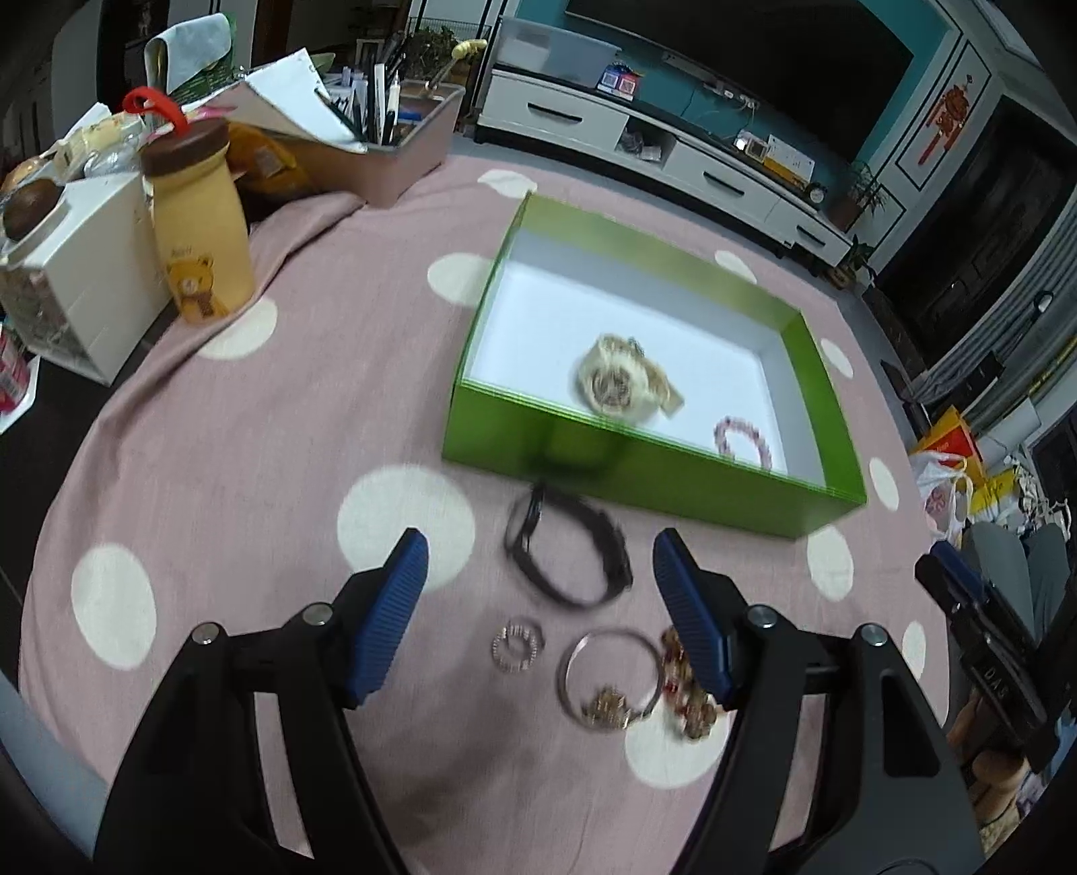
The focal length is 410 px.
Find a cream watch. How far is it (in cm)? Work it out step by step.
Pixel: (623, 384)
Edge pixels: (589, 349), (651, 415)
Apparent span = sqrt((651 - 589)^2 + (415 - 349)^2) = 91 px
True span: about 6.0 cm
Depth = focal length * true span / apparent span = 410 * 6.0 / 91 = 27.0 cm
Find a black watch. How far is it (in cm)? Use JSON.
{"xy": [569, 554], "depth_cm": 22.0}
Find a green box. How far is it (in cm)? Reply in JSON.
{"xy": [626, 464], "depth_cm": 20.3}
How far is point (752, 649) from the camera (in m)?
0.066
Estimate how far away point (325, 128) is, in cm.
24.1
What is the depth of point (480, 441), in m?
0.204
